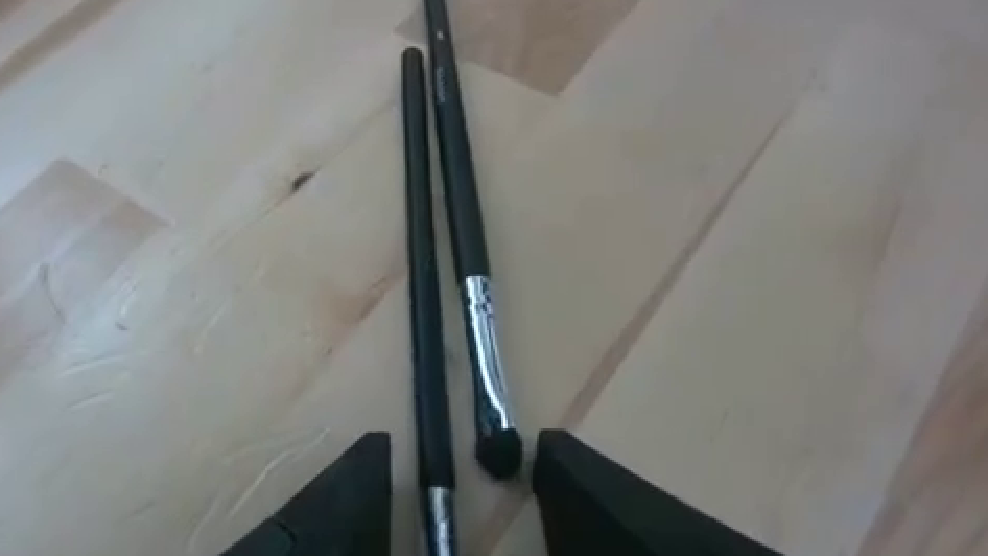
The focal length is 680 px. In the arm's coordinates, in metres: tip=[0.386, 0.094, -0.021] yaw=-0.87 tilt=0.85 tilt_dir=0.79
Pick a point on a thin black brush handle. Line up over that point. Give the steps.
Thin black brush handle: at (425, 276)
Going straight down, the gripper lands at: (466, 454)
Error right in the image ≈ -0.005 m
Error up in the image ≈ 0.027 m
Image right, in the arm's axes = (cos(yaw), sin(yaw)) = (cos(-0.87), sin(-0.87)) = (0.645, -0.764)
Image up, in the arm's axes = (-sin(yaw), cos(yaw)) = (0.764, 0.645)
Move = error right × image right + error up × image up = -0.005 × (0.645, -0.764) + 0.027 × (0.764, 0.645) = (0.017, 0.021) m
Target = tip + move = (0.386, 0.094) + (0.017, 0.021) = (0.403, 0.115) m
Distance to move = √(0.017² + 0.021²) = 0.027 m
Lined up before the move (within 0.02 m)? 0.027 ≥ 0.02, so no
